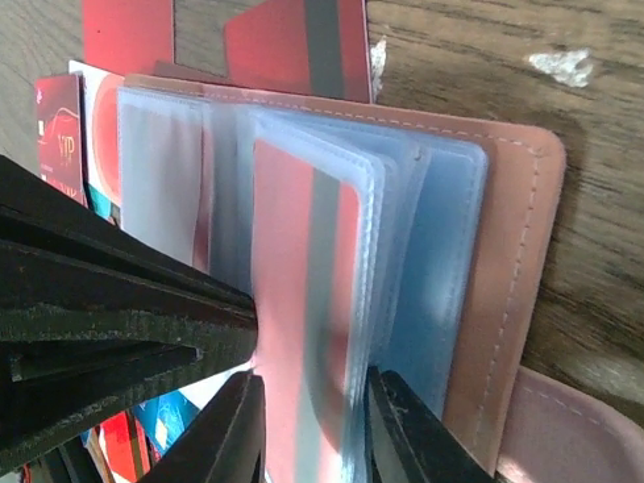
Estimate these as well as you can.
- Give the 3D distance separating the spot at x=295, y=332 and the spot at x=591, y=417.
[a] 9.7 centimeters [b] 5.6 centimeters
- [b] 5.6 centimeters
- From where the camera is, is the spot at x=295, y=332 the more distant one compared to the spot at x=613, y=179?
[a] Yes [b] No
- [a] Yes
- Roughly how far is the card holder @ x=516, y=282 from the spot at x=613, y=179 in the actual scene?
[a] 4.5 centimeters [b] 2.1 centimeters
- [b] 2.1 centimeters
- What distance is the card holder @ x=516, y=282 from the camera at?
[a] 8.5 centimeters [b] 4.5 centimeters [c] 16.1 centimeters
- [a] 8.5 centimeters
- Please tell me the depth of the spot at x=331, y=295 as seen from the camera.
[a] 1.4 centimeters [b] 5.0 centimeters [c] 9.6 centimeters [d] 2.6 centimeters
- [c] 9.6 centimeters
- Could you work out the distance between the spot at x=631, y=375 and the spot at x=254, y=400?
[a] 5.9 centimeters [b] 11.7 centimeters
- [a] 5.9 centimeters
